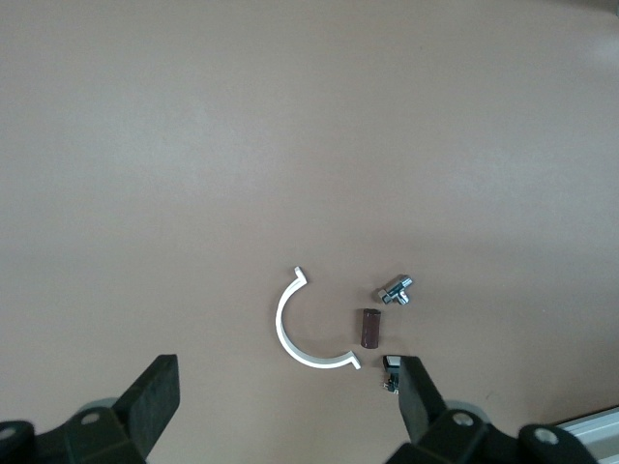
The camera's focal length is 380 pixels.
Operator: Please tell me whether the spot at (25, 449) or the spot at (13, 255) is farther from the camera. Answer in a sentence.
Robot: The spot at (13, 255) is the farther one.
Operator: Work out how far the spot at (518, 247) is from the camera's viewpoint. I need it in centimetres. Answer in a sentence.
Robot: That's 63.1 cm.
Operator: From the camera's point of view, how much farther is the spot at (416, 369) than the spot at (524, 440), in centimetres? Tell me briefly.
Robot: Estimated 3.9 cm.
Operator: What distance separates the spot at (541, 92) from the camera, in centimetres? Answer in a sentence.
Robot: Its depth is about 60.0 cm.
Operator: Give me the depth of the spot at (44, 303). I need it in centimetres. Answer in a sentence.
Robot: I'd estimate 63.0 cm.
